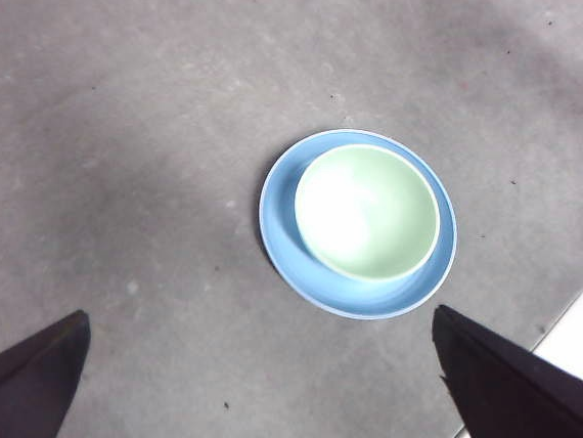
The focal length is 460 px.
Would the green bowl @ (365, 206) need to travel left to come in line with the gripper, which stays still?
Yes

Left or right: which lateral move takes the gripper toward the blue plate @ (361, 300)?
right

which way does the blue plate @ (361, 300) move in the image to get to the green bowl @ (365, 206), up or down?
up

